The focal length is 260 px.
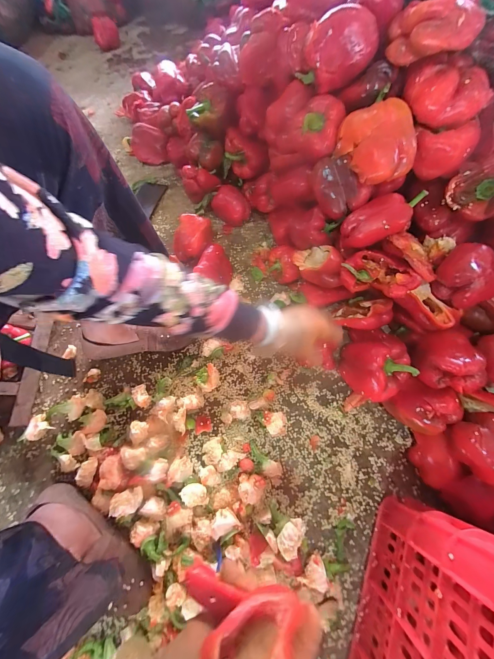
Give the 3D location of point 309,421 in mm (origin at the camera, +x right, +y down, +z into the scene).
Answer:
(122, 179, 521)

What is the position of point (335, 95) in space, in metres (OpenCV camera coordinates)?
(0.161, -0.428, 0.468)

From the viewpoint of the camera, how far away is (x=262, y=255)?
649 mm

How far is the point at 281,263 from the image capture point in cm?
56.8

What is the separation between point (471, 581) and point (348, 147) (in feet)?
1.945

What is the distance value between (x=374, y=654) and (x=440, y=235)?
2.175 feet

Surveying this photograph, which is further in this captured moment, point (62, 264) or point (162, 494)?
point (162, 494)

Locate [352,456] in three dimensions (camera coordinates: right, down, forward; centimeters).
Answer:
(19.7, 23.6, 49.8)

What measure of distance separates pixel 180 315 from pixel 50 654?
30.1cm

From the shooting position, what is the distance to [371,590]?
41.8cm

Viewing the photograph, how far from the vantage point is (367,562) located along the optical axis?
43.9cm

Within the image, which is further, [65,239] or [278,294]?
[278,294]

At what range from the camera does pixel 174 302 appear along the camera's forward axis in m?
0.320

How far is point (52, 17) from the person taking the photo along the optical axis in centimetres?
100.1

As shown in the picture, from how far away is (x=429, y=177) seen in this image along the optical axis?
47.2 cm

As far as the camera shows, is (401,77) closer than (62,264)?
No

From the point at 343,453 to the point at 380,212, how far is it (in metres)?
0.436

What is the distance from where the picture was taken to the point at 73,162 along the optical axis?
25.0 cm

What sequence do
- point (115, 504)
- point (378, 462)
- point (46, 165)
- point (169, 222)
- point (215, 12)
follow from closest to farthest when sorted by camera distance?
point (46, 165), point (115, 504), point (378, 462), point (169, 222), point (215, 12)

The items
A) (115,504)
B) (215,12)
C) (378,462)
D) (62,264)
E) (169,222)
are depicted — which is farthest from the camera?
(215,12)

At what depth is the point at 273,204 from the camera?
0.618 m

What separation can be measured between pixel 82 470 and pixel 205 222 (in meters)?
0.547

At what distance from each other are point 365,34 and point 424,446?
696 millimetres
